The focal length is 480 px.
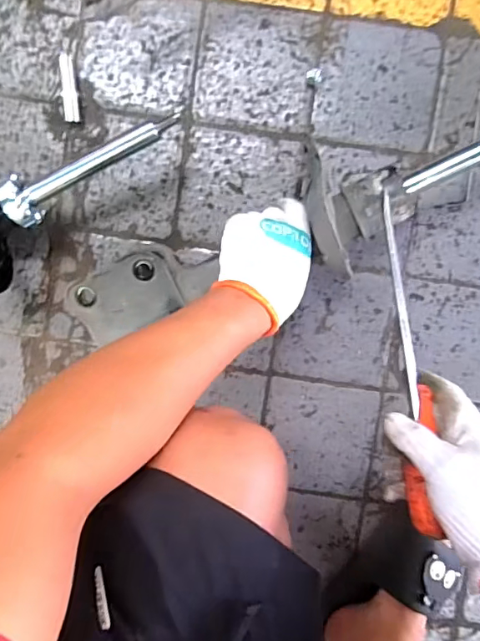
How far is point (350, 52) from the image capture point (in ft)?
1.963

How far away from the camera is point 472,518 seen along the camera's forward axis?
1.068ft

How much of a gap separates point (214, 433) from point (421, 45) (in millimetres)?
551

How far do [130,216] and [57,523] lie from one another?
1.429 ft

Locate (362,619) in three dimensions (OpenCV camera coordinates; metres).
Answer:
(0.152, 0.368, 0.603)

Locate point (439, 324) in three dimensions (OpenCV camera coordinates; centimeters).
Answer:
(26.3, 0.5, 62.8)

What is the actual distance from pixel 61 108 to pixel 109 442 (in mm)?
473

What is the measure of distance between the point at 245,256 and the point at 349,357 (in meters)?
0.243

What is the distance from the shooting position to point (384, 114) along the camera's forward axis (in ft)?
1.984

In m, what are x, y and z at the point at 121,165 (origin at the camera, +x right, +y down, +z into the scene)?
(-0.153, -0.200, 0.618)

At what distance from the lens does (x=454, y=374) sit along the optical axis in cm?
63.2

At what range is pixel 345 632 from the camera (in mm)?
612

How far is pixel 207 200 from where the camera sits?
2.043ft

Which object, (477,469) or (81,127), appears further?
(81,127)

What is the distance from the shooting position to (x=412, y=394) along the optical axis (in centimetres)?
41.3

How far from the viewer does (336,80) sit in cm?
60.1

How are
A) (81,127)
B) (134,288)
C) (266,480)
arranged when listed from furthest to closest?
(81,127), (134,288), (266,480)

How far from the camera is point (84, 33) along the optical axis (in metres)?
0.606

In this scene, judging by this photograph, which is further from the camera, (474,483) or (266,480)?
(266,480)

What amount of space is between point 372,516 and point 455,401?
1.104 feet

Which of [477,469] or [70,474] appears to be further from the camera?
[477,469]

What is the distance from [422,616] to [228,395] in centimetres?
34.7

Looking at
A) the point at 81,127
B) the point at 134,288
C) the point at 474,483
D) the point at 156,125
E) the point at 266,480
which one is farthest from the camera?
the point at 81,127
